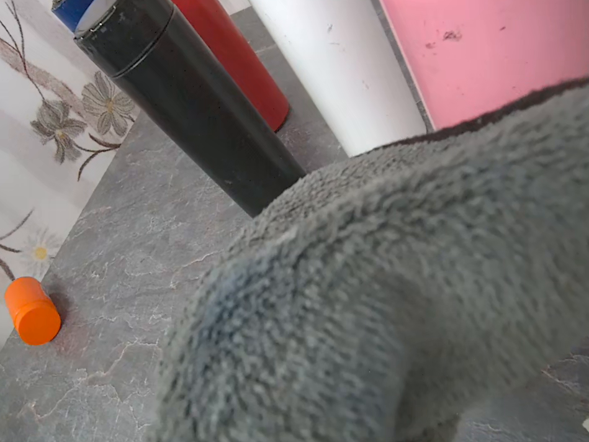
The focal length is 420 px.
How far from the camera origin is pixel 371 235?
0.06 metres

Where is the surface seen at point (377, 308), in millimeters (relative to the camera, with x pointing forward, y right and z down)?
(54, 10, 10)

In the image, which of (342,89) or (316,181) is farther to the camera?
(342,89)

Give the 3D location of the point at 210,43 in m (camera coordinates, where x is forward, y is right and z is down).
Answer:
(0.390, -0.080, -0.154)

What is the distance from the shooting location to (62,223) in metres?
0.70

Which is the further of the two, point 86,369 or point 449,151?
point 86,369

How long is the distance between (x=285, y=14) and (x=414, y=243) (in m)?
0.24

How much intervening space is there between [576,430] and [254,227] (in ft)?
0.76

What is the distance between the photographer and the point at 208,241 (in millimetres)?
451

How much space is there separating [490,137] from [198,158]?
28.1 cm

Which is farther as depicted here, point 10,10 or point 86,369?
point 10,10

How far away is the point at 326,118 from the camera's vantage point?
0.33 m

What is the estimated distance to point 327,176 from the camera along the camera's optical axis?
0.217 ft

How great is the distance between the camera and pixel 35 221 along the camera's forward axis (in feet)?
2.18

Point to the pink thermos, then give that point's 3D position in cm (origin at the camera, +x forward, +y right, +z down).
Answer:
(482,10), at (14.4, 5.7, -6.1)

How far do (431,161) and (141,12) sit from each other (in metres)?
0.24

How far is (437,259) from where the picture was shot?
0.180 ft

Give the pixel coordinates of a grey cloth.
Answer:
[406,333]

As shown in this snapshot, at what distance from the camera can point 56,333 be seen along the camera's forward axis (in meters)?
0.52
